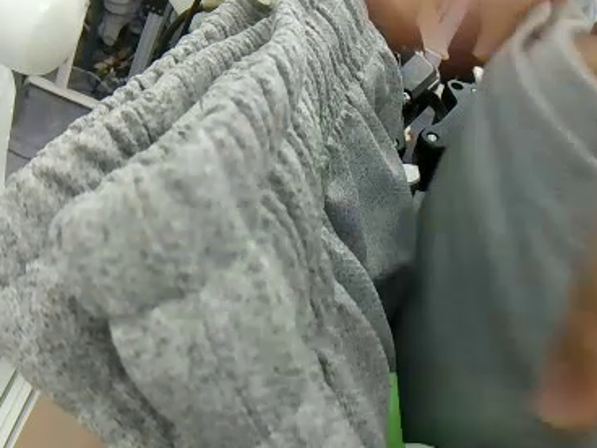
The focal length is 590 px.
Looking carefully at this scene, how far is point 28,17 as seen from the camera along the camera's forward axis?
1.782ft

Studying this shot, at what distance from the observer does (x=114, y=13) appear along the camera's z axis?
107.99 inches

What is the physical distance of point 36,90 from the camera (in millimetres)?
2409

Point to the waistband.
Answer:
[214,250]

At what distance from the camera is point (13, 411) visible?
1.955 feet

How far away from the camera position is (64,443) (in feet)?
1.481

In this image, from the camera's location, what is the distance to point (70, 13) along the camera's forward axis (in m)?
0.582
